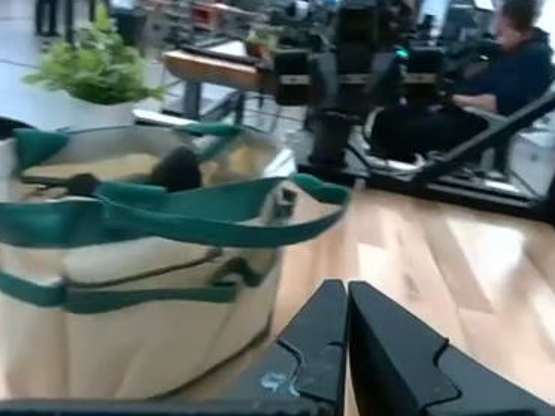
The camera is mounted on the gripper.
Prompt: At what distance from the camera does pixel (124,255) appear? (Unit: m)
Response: 0.229

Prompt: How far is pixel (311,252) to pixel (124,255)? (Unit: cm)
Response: 27.8

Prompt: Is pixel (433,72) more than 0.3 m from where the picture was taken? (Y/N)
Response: Y

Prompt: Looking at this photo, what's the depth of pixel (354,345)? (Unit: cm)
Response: 8.8

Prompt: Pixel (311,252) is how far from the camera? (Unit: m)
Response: 0.486

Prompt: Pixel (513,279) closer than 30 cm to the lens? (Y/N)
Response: N

